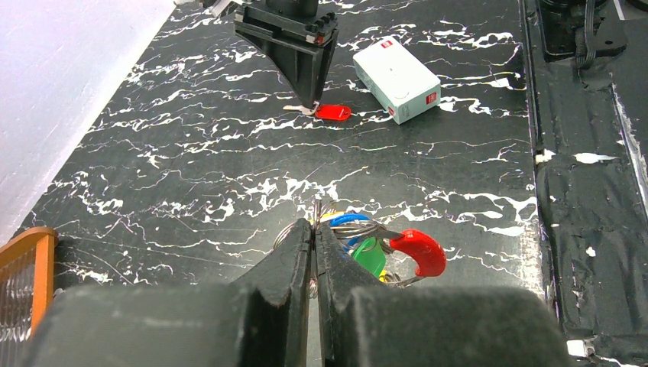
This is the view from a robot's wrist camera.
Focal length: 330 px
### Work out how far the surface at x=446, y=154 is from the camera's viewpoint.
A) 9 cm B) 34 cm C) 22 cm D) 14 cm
B)

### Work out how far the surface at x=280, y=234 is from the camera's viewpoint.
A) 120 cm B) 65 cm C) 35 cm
C)

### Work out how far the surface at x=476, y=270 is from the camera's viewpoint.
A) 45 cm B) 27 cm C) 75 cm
B)

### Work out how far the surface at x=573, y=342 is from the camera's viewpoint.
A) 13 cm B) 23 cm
B)

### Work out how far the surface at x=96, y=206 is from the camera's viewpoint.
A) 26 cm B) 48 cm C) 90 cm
B)

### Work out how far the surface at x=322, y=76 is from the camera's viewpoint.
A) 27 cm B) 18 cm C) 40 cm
C)

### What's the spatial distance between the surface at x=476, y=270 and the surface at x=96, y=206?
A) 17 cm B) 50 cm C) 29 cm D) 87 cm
B)

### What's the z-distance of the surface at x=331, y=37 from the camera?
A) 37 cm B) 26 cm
A)

